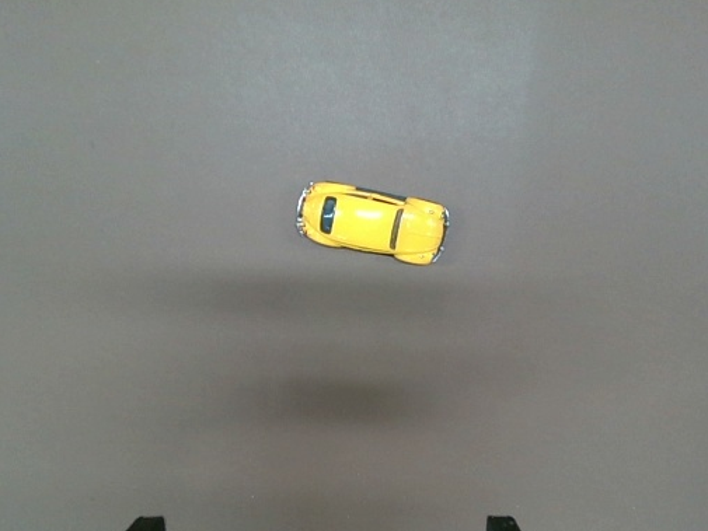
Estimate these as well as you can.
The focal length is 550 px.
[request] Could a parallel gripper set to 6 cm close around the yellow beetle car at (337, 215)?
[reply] yes
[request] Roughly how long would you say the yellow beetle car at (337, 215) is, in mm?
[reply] Looks like 107 mm.
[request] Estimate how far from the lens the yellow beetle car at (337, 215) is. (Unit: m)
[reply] It's roughly 0.379 m from the lens.
